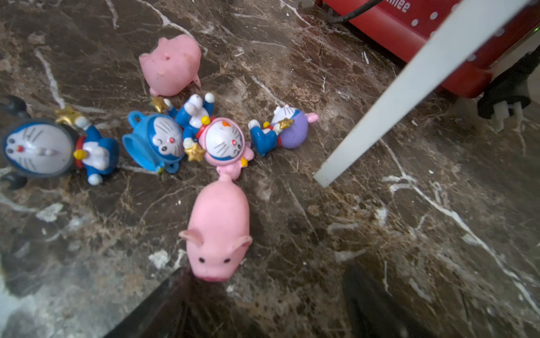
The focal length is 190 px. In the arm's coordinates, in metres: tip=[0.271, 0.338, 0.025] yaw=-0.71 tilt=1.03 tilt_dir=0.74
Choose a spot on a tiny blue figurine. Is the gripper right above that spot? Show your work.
Tiny blue figurine: pixel (51, 148)
Spot straight below the gripper: (265, 277)
Offset right in the image ≈ -0.113 m
Offset up in the image ≈ 0.048 m
Image right, in the arm's axes = (cos(yaw), sin(yaw)) = (cos(-0.71), sin(-0.71)) = (0.758, -0.652)
Image up, in the arm's axes = (-sin(yaw), cos(yaw)) = (0.652, 0.758)
Move = offset right * image right + offset up * image up = -0.113 * (0.758, -0.652) + 0.048 * (0.652, 0.758) = (-0.054, 0.110) m
New position = tip + move = (0.271, 0.338) + (-0.054, 0.110) = (0.217, 0.448) m
Distance to move = sqrt((-0.054)^2 + 0.110^2) = 0.123 m
Lined up (within 0.02 m)? 0.123 >= 0.02, so no
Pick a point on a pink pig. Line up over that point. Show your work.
Pink pig: pixel (169, 67)
Spot straight below the gripper: (265, 277)
Offset right in the image ≈ -0.077 m
Offset up in the image ≈ 0.119 m
Image right, in the arm's axes = (cos(yaw), sin(yaw)) = (cos(-0.71), sin(-0.71)) = (0.758, -0.652)
Image up, in the arm's axes = (-sin(yaw), cos(yaw)) = (0.652, 0.758)
Move = offset right * image right + offset up * image up = -0.077 * (0.758, -0.652) + 0.119 * (0.652, 0.758) = (0.019, 0.140) m
New position = tip + move = (0.271, 0.338) + (0.019, 0.140) = (0.290, 0.478) m
Distance to move = sqrt(0.019^2 + 0.140^2) = 0.141 m
Lined up before the move (within 0.02 m)? 0.141 >= 0.02, so no
